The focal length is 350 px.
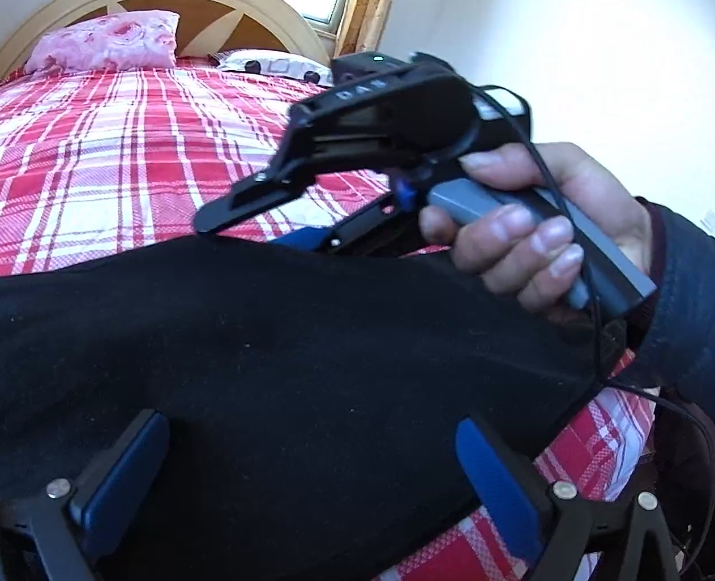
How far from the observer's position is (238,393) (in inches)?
4.61

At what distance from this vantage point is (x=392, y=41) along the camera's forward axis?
1793mm

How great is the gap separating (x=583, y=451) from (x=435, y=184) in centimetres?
19.1

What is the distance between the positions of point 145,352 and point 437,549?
136mm

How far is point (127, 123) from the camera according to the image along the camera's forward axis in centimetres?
31.4

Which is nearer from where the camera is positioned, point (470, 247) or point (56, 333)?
point (56, 333)

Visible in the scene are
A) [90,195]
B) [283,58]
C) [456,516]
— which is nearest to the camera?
[456,516]

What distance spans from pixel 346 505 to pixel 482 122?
0.17 metres

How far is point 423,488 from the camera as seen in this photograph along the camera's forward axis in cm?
11.5

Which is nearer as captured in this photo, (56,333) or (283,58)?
(56,333)

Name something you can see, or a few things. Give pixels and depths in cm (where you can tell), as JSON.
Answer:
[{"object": "pink pillow", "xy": [106, 41]}, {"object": "white wall", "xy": [576, 43]}, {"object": "white patterned pillow", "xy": [277, 66], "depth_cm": 123.5}, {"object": "thin black cable", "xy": [596, 338]}]

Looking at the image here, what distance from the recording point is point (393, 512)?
10.4 centimetres

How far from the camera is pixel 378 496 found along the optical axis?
0.349 ft

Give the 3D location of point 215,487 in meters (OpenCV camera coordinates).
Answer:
(-0.043, 0.061, 0.089)

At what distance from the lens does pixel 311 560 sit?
82mm

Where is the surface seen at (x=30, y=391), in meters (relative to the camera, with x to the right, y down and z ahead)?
(-0.114, 0.034, 0.077)

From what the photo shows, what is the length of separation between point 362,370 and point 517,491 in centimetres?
8.9

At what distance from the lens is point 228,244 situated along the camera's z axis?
0.17 m
